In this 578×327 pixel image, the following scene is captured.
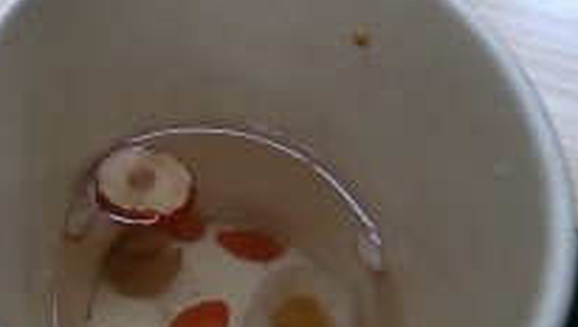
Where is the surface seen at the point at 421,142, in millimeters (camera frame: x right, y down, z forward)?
(20, -3, 102)

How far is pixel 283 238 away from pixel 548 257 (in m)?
0.068

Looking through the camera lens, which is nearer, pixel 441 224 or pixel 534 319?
pixel 534 319

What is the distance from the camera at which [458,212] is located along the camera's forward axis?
0.096 meters

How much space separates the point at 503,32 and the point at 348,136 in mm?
186

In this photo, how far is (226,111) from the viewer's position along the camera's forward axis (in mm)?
138

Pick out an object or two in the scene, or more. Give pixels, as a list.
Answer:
- ring-shaped fruit slice (142, 181)

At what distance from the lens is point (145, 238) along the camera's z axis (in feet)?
0.406

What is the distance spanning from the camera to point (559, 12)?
0.300m

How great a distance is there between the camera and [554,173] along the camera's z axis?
0.262 feet

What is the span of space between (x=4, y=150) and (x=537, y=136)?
0.229ft

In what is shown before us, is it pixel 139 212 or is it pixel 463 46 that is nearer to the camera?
pixel 463 46

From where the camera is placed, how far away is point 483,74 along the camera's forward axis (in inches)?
3.52

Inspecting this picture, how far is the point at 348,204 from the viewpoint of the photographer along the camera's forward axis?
13.2 centimetres

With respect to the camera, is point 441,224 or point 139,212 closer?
point 441,224

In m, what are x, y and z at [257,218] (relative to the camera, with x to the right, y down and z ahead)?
(-0.007, 0.012, 0.139)

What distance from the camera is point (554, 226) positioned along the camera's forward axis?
0.078m
